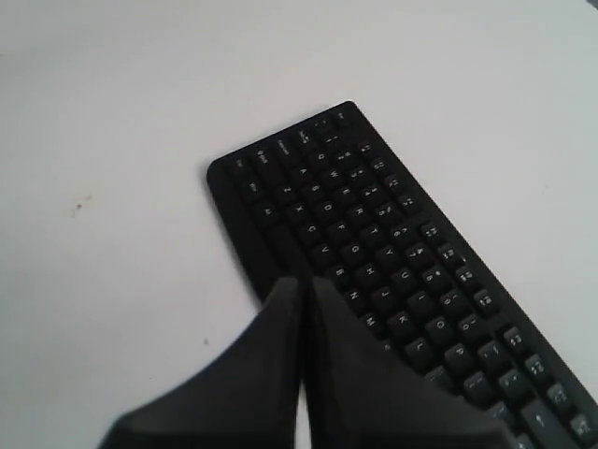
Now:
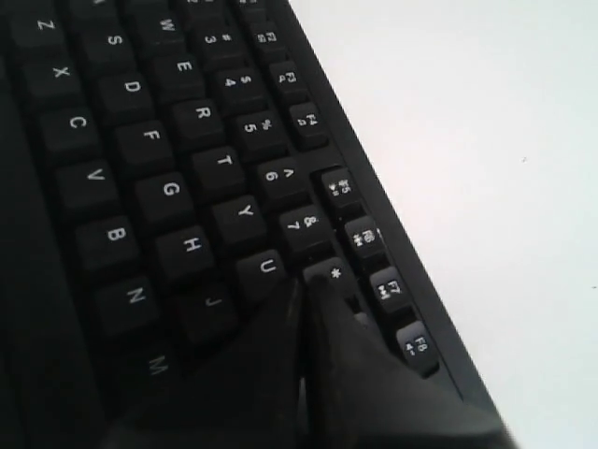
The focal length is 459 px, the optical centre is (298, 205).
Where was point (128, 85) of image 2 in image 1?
[326, 207]
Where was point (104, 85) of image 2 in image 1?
[316, 210]
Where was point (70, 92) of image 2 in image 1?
[305, 216]
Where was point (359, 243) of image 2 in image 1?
[446, 257]
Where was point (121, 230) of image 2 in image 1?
[341, 270]
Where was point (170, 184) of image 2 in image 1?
[354, 247]
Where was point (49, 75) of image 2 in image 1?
[295, 211]
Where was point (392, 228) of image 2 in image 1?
[462, 246]
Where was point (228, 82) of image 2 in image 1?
[366, 193]
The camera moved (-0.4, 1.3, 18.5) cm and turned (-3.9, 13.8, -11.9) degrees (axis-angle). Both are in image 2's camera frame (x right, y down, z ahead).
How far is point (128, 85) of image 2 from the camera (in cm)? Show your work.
Same point in image 1: (326, 207)
Lens distortion: small
Corrected for the turn = (326, 207) rotated by (3.9, -13.8, 11.9) degrees = (217, 170)
Disparity in x = 217 - 128 = 89 px
Pixels from centre = 217 - 298 = -81 px
Depth = (focal length · move right - pixels from centre · move ahead) / disparity = (459 · (-0.4) - (-81) · 18.5) / 89 = (-183.6 - (-1498.5)) / 89 = 1314.9 / 89 = 14.8 cm
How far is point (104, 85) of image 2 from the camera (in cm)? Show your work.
Same point in image 1: (316, 210)
Lens distortion: small
Corrected for the turn = (316, 210) rotated by (3.9, -13.8, 11.9) degrees = (207, 171)
Disparity in x = 207 - 104 = 103 px
Pixels from centre = 207 - 298 = -91 px
Depth = (focal length · move right - pixels from centre · move ahead) / disparity = (459 · (-0.4) - (-91) · 18.5) / 103 = (-183.6 - (-1683.5)) / 103 = 1499.9 / 103 = 14.6 cm
